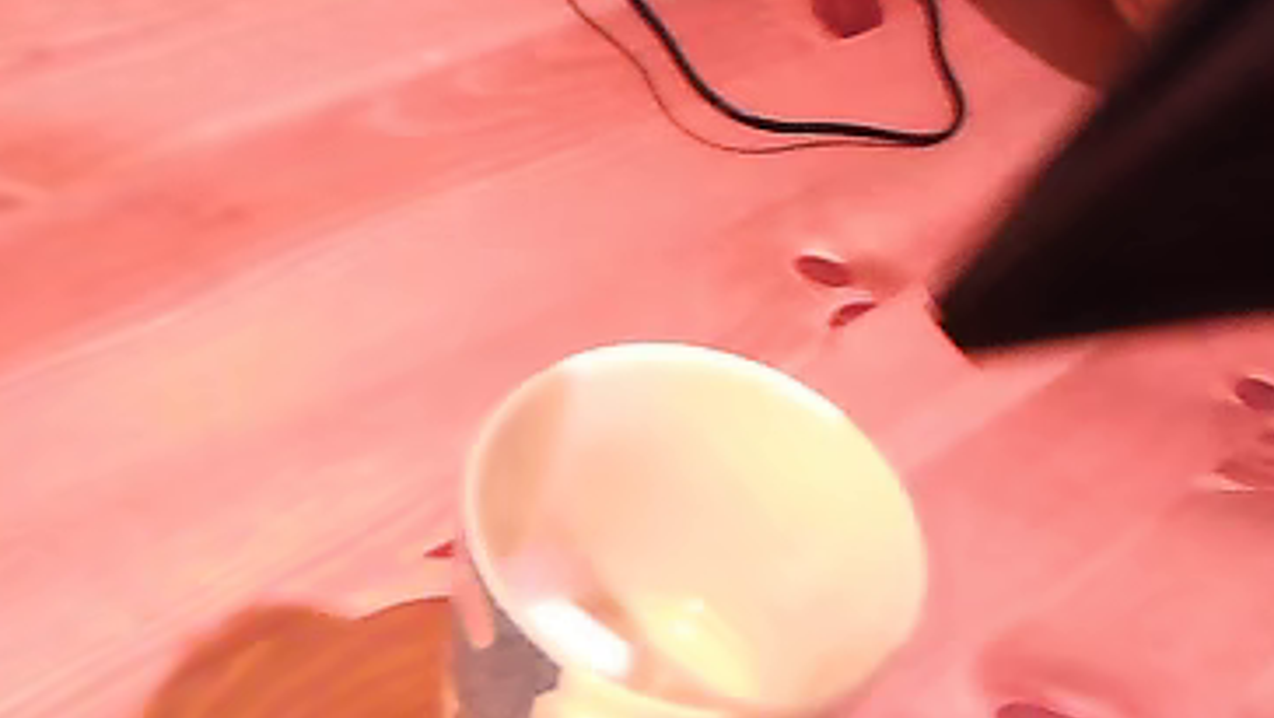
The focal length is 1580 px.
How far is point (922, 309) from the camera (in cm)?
45.1
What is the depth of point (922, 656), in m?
0.372
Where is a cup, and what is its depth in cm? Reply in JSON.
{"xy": [687, 562], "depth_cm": 33.3}
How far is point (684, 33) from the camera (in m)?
0.510
